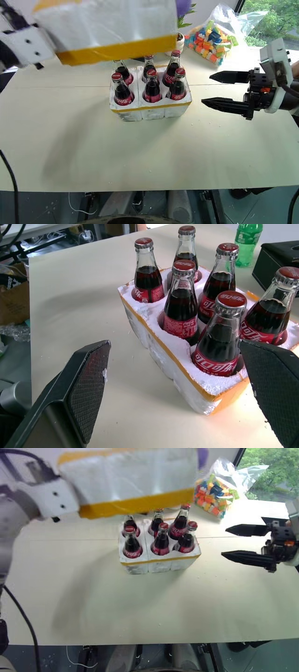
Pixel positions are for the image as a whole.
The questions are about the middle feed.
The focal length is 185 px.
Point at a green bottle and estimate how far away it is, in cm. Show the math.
Pixel: (248, 243)
Edge pixels: (234, 242), (255, 246)
Span in the image = √((255 − 234)² + (246 − 242)²) = 21 px
Real span ≈ 5.6 cm
Depth = focal length × real span / span in the image = 185 × 5.6 / 21 = 49.3 cm
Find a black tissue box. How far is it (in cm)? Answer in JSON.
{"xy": [281, 254], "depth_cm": 40.4}
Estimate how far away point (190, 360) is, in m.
0.225
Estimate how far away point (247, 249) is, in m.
0.511
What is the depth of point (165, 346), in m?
0.245
